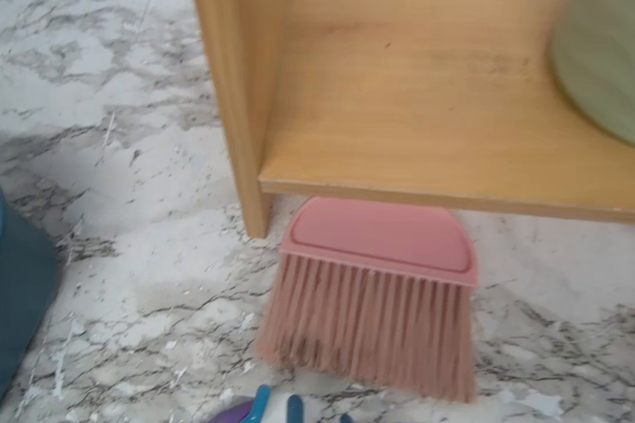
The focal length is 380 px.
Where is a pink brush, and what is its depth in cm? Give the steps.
Location: (376, 281)
Edge pixels: (278, 270), (470, 309)
Apparent span = √((470 − 278)² + (309 − 270)²) = 196 px
Actual span ≈ 11.4 cm
Depth = focal length × actual span / apparent span = 380 × 11.4 / 196 = 22.1 cm
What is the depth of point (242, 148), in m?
0.167
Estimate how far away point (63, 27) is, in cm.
34.3
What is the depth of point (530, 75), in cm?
19.5
